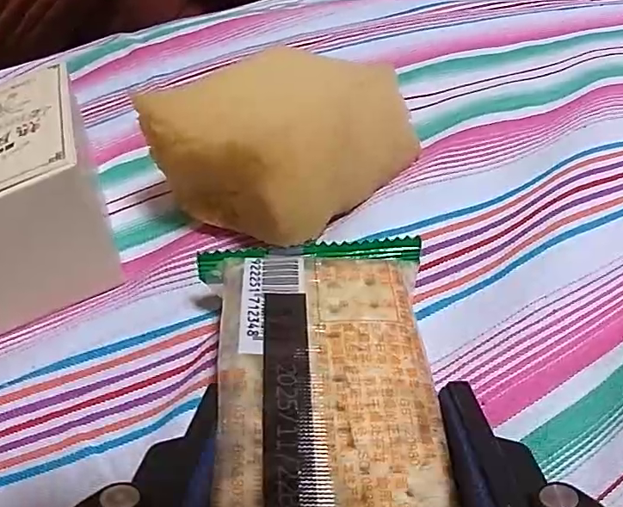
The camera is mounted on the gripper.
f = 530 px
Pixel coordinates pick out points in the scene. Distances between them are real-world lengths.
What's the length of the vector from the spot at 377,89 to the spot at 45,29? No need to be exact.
16 in

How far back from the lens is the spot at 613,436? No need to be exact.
4 in

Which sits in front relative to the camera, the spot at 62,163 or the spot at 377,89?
The spot at 62,163

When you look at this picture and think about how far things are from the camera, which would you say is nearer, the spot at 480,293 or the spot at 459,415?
The spot at 459,415

